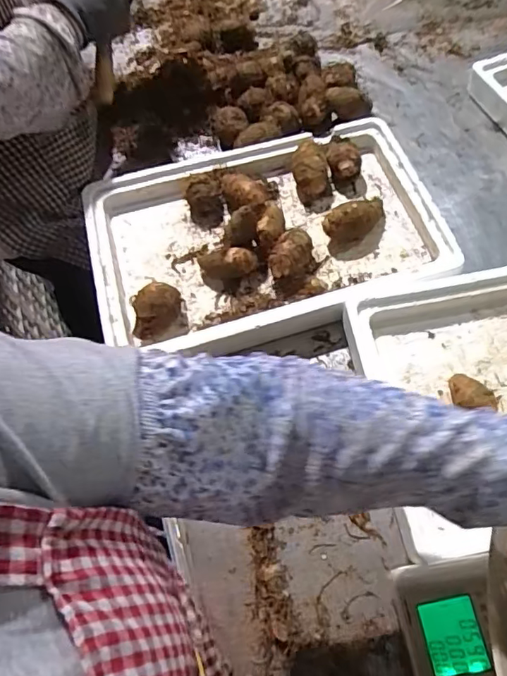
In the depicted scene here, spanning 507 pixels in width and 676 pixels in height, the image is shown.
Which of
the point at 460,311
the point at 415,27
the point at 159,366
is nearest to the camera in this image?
the point at 159,366

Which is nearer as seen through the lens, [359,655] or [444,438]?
[444,438]

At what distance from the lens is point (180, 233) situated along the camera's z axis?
74.2 cm

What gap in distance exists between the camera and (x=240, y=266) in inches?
26.41

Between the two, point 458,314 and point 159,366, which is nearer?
point 159,366

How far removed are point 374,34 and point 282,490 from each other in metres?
0.912

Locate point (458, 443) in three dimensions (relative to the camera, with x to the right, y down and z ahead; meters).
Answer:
(0.133, 0.068, 0.325)

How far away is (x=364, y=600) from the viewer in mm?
498

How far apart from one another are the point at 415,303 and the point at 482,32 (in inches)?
26.04

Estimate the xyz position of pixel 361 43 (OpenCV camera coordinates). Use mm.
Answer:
(201, -540, 948)

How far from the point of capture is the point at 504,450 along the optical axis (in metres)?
0.319

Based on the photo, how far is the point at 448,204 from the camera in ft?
2.370

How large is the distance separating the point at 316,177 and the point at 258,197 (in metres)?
0.085

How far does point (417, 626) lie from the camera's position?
1.489ft

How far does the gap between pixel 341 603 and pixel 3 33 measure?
0.747 meters

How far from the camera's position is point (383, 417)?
328 millimetres

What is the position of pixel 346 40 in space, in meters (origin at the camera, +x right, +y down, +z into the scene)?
(0.177, -0.551, 0.962)

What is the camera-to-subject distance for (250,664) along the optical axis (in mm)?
487

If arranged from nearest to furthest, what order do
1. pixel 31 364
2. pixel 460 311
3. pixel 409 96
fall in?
pixel 31 364 → pixel 460 311 → pixel 409 96

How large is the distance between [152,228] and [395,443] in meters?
0.531

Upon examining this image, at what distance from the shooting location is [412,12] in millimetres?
972

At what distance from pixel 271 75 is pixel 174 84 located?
0.173m

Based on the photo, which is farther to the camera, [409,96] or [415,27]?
[415,27]
